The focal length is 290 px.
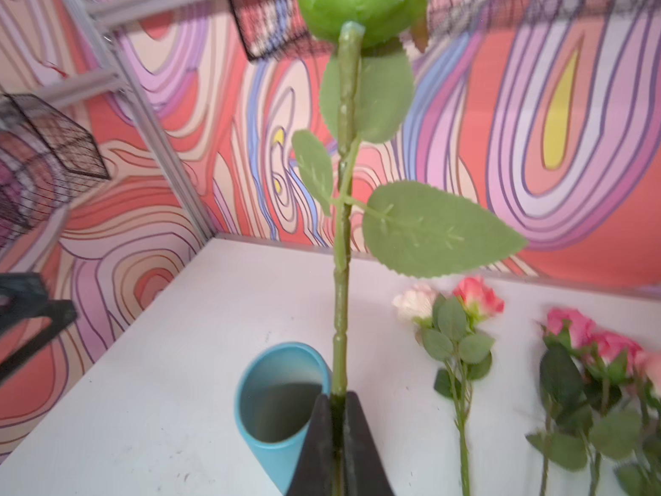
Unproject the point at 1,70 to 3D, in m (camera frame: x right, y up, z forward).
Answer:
(-0.501, 0.255, 0.436)

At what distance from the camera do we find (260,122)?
1.787 ft

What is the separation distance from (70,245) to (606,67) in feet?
2.799

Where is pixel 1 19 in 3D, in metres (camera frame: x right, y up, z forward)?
(-0.495, 0.323, 0.429)

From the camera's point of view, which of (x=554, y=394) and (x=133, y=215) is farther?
(x=133, y=215)

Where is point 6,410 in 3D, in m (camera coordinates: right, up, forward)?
(-0.545, -0.257, 0.484)

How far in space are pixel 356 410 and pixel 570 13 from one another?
17.47 inches

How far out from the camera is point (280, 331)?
506mm

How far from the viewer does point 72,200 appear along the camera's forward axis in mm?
534

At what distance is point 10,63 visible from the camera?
443 mm

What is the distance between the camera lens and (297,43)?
43.5 cm

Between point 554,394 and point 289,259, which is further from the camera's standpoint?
point 289,259

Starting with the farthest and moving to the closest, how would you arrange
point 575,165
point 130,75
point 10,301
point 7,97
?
point 130,75 > point 7,97 > point 575,165 > point 10,301

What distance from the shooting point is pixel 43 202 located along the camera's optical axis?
1.620 feet

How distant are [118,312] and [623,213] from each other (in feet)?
3.046

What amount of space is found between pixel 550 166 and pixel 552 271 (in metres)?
0.187

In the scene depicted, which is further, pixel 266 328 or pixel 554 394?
pixel 266 328

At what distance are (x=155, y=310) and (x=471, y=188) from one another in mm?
656

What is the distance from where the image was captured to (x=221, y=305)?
0.580m

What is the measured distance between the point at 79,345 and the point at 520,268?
0.854 metres

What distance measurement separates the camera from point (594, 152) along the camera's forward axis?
14.61 inches

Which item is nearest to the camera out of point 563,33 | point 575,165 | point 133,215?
point 563,33

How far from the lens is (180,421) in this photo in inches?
16.72
